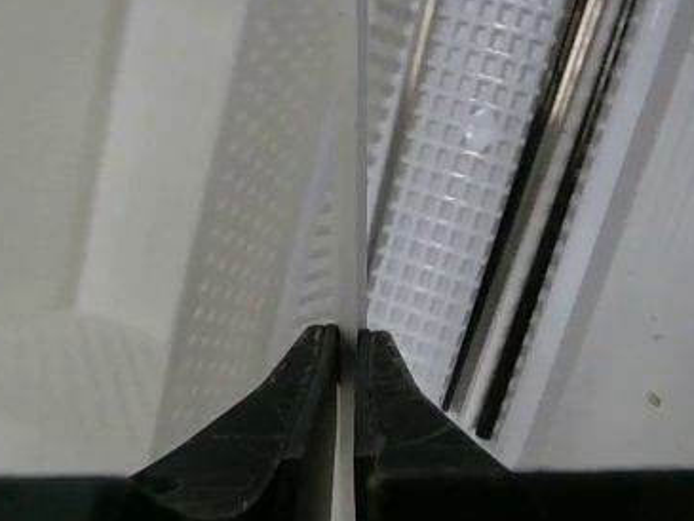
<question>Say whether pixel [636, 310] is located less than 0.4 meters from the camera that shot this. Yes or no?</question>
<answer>Yes</answer>
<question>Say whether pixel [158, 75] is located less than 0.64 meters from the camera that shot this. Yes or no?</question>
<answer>Yes</answer>
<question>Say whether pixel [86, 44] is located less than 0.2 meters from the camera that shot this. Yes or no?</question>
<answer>No</answer>
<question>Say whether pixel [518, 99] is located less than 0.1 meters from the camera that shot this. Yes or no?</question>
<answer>No</answer>
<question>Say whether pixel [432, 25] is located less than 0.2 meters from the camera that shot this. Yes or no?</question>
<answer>No</answer>
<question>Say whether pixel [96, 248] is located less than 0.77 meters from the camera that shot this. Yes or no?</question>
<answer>Yes</answer>
